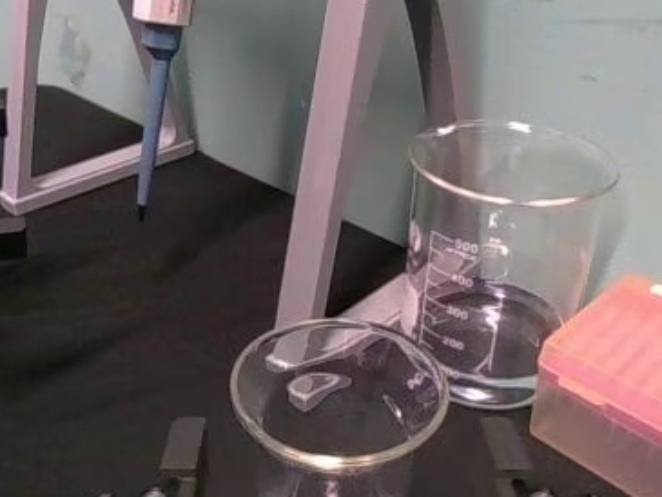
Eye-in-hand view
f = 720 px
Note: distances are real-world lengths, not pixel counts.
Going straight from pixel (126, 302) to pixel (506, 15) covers 26.9 centimeters.
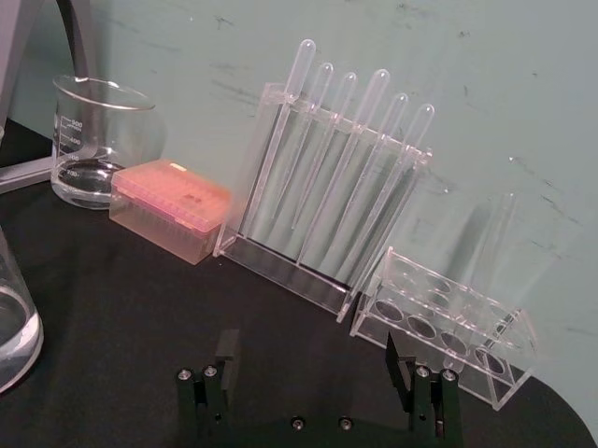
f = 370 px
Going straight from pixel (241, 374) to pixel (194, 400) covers 16.2 centimeters.
